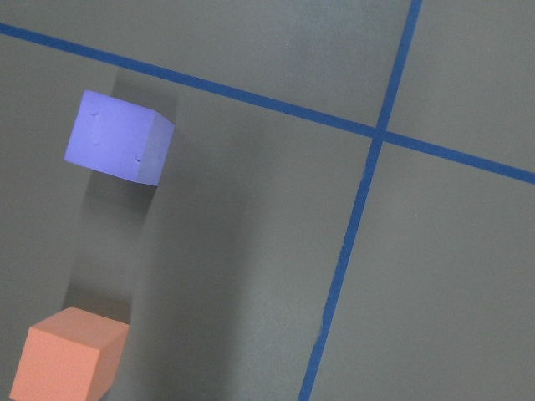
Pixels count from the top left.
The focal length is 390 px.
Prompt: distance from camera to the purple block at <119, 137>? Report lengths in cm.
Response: Roughly 31.0 cm from the viewpoint.

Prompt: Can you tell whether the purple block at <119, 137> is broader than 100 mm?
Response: no

